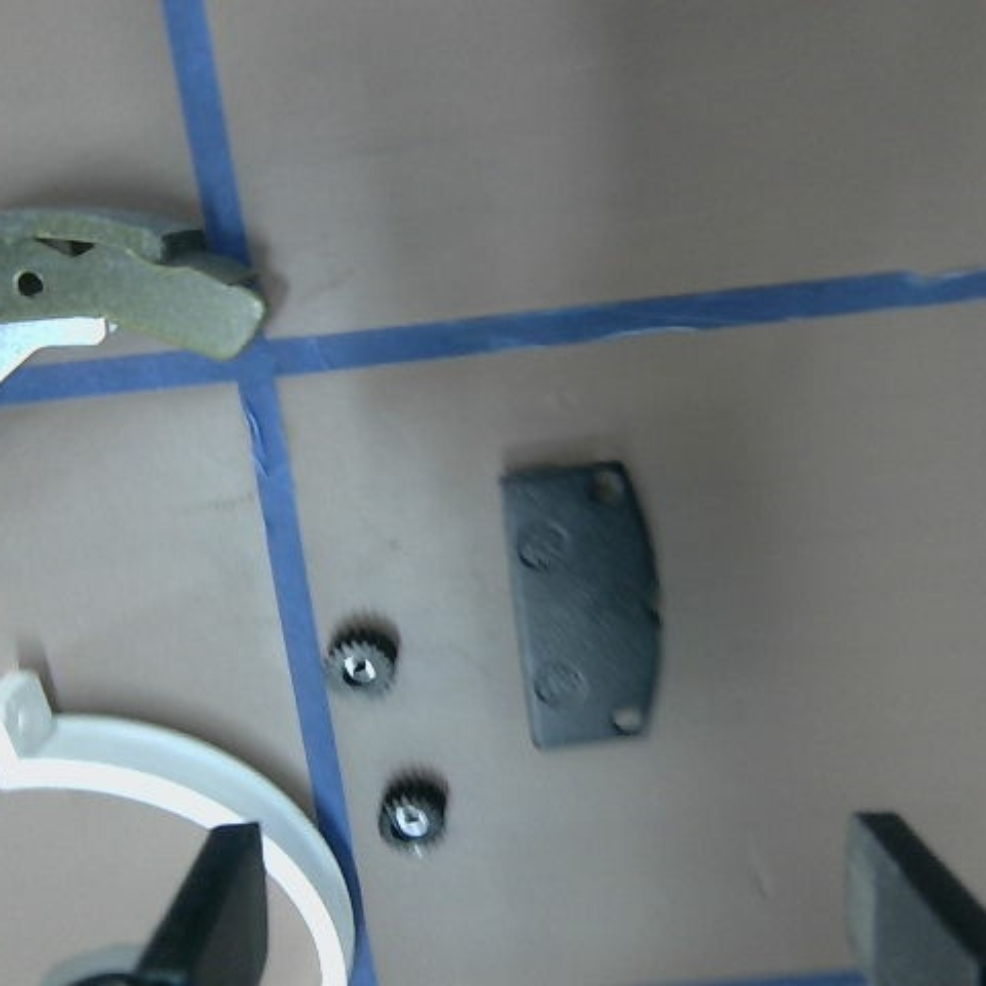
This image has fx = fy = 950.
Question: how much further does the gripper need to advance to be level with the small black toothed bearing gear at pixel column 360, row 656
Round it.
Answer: 12cm

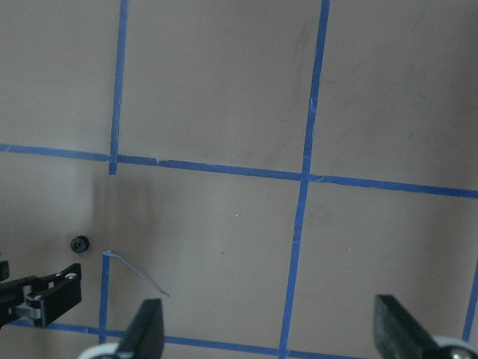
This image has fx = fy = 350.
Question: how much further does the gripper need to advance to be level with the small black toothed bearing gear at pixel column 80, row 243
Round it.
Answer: 29cm

